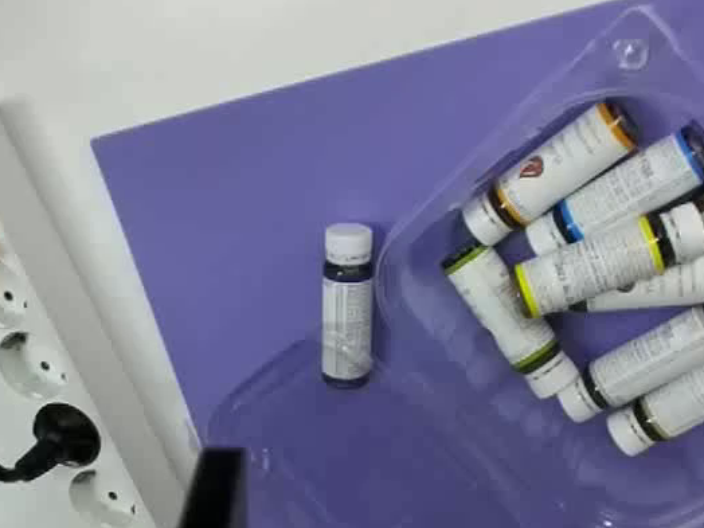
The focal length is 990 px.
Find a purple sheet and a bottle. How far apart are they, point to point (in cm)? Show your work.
Purple sheet: pixel (311, 155), depth ~ 45.9 cm
Bottle: pixel (347, 273), depth ~ 45.8 cm
Difference in the image plane ~ 5.8 cm
Depth difference = 45.9 - 45.8 = 0.1 cm
Straight-line distance = sqrt(difference in the image plane**2 + depth difference**2) = sqrt(5.8**2 + 0.1**2) = 5.8 cm
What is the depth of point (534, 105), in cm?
42.3
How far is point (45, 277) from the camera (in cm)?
50.6
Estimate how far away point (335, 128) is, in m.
0.450
